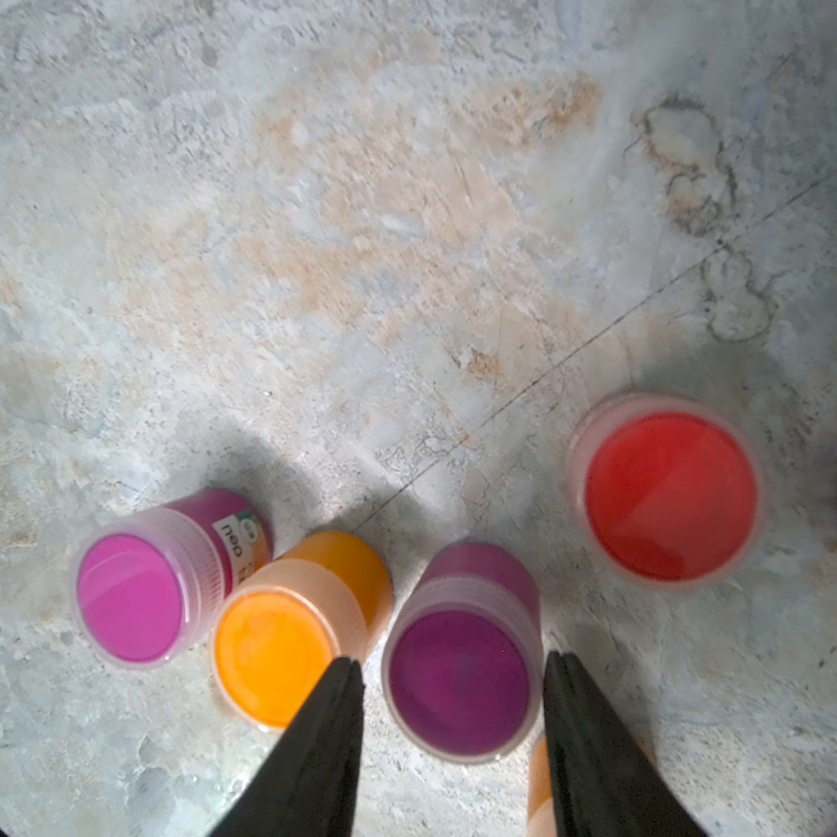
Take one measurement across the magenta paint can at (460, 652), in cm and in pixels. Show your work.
True span ≈ 3.2 cm
Endpoints: (384, 652), (542, 652)
Span in the image = 542 - 384 = 158 px
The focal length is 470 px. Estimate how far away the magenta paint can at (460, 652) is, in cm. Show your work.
Depth = focal length · true span / span in the image = 470 · 3.2 / 158 = 9.5 cm
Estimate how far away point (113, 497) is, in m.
0.147
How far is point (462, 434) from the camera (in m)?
0.125
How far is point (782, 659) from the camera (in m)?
0.114
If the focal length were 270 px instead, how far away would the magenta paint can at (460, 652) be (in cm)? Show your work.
Depth = focal length · true span / span in the image = 270 · 3.2 / 158 = 5.5 cm
